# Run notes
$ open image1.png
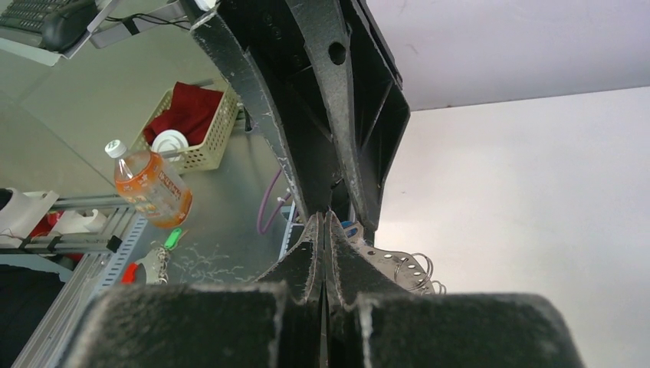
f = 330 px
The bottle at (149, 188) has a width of 0.103 m.
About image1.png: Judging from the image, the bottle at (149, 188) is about 0.199 m long.
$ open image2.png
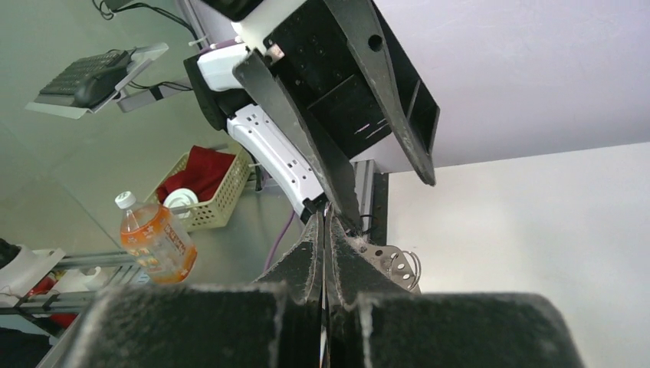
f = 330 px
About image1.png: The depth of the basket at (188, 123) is 0.843 m.
